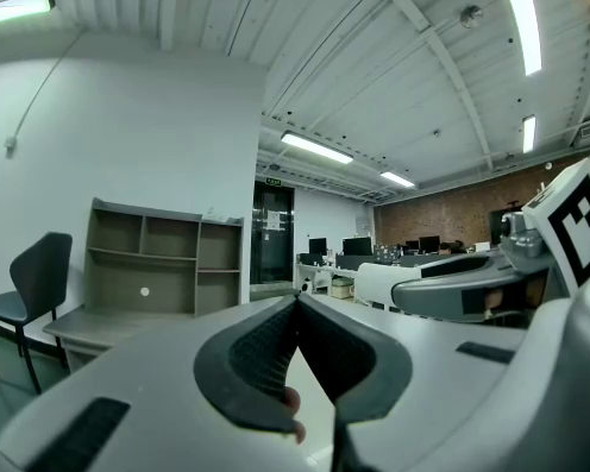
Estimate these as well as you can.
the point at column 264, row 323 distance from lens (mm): 85
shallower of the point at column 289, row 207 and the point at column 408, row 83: point at column 408, row 83
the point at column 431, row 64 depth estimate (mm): 1083
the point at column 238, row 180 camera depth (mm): 1183
